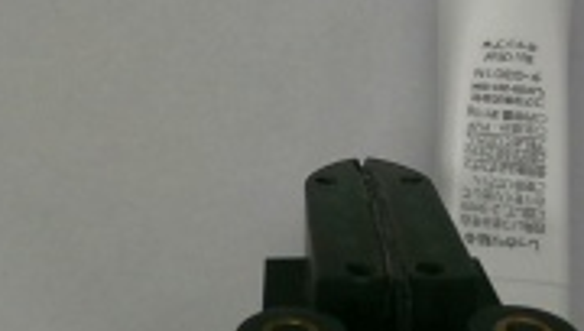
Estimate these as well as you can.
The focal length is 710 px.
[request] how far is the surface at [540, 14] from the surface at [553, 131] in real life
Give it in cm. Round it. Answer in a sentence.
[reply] The straight-line distance between the surface at [553, 131] and the surface at [540, 14] is 2 centimetres.
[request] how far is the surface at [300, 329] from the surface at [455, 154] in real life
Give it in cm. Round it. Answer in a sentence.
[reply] The straight-line distance between the surface at [455, 154] and the surface at [300, 329] is 5 centimetres.
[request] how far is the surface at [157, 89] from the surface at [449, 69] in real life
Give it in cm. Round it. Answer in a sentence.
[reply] The straight-line distance between the surface at [449, 69] and the surface at [157, 89] is 7 centimetres.
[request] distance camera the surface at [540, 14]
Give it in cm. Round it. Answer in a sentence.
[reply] From the viewpoint of this photo, the surface at [540, 14] is 12 centimetres away.
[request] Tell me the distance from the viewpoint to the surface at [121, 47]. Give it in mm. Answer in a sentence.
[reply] The depth of the surface at [121, 47] is 165 millimetres.
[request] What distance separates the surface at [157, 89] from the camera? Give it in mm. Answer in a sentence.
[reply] The camera is separated from the surface at [157, 89] by 156 millimetres.
